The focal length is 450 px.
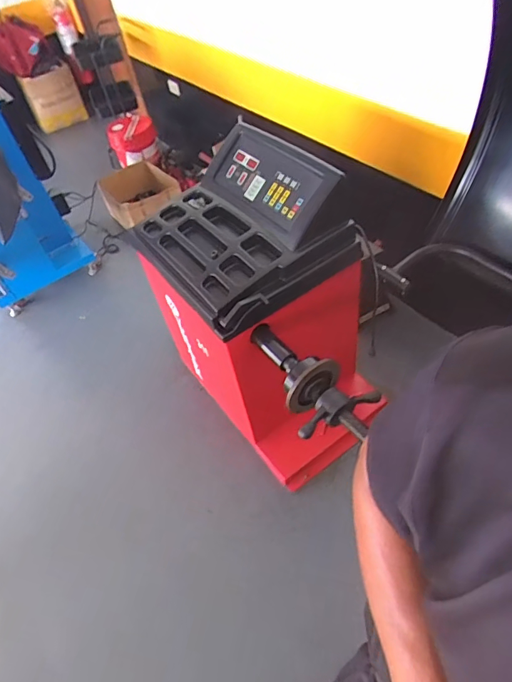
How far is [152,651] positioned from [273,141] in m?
1.668

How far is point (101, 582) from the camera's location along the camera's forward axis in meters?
1.536

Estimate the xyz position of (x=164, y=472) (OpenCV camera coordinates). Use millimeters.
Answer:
(-347, 502, 1721)

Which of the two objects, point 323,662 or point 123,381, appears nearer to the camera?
point 323,662

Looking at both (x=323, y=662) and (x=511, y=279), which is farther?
(x=511, y=279)

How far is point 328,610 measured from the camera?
1.501 m

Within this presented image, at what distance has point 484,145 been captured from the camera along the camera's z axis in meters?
1.282

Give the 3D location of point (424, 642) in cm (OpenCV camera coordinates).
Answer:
(13.7, 24.6, 36.9)

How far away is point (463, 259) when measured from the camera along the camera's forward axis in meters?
1.579

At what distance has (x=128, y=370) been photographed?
205.2 centimetres

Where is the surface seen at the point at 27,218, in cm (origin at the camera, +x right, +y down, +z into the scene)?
(-107.1, -57.7, 211.9)

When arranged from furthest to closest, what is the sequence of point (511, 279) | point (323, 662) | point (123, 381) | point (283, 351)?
point (123, 381) → point (511, 279) → point (323, 662) → point (283, 351)

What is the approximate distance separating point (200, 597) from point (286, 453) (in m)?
0.567

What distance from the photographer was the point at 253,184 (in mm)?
1428

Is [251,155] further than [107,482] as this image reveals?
No

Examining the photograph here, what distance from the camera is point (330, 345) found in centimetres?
161.9

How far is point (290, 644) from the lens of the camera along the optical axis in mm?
1479

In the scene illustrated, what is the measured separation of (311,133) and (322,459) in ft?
4.797

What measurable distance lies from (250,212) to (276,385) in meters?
0.565

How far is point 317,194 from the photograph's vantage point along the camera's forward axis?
127.8 cm

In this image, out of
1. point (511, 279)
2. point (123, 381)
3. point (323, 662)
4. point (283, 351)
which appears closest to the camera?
point (283, 351)

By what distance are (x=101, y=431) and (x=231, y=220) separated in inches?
39.79

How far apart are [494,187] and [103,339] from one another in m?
1.776
